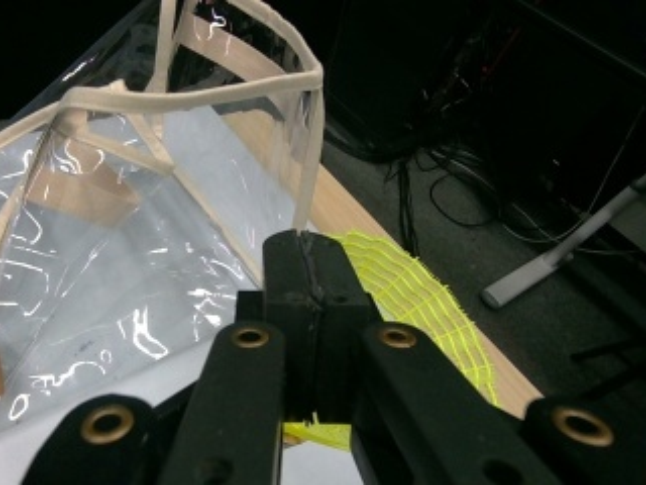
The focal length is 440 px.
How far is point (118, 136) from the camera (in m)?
0.351
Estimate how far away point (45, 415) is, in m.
0.287
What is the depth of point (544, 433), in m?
0.055
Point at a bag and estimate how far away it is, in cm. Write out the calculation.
Location: (75, 239)
Edges: (22, 111), (206, 340)
Size in pixels = sqrt((206 - 22)^2 + (340 - 111)^2) = 294 px
Actual size: about 23.1 cm
Depth = focal length * actual size / size in pixels = 440 * 23.1 / 294 = 34.6 cm
